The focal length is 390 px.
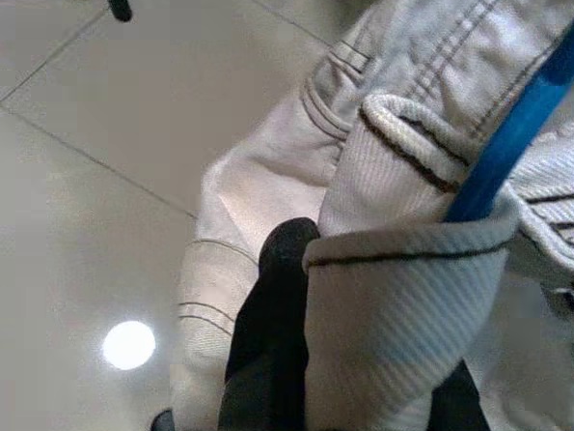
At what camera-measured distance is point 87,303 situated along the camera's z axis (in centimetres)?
64.3

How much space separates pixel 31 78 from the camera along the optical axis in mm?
739

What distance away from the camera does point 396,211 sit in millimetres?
67

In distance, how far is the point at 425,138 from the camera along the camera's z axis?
0.063m

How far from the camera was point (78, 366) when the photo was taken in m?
0.614

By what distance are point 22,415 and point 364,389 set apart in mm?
702

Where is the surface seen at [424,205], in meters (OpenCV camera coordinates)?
(0.023, -0.002, 0.064)

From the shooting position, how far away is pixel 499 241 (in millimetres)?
61

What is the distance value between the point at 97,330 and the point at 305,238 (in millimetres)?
663

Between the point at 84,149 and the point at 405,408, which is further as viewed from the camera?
the point at 84,149

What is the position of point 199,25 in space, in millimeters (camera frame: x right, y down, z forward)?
(-195, -421, 866)

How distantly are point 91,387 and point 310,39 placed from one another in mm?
836

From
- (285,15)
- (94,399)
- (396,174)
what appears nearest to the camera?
(396,174)

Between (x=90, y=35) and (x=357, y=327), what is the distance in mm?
926

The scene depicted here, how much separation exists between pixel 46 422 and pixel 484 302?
0.709 m

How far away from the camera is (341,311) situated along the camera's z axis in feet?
0.220

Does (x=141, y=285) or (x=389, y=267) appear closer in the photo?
(x=389, y=267)

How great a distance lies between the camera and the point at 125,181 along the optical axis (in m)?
0.722

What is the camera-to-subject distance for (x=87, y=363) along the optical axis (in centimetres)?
61.8

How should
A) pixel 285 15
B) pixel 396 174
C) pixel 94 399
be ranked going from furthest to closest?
pixel 285 15 → pixel 94 399 → pixel 396 174

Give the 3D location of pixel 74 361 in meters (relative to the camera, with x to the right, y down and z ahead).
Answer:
(-0.329, 0.227, 0.615)

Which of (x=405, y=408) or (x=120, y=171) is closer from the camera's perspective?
(x=405, y=408)

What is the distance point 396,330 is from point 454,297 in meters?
0.011
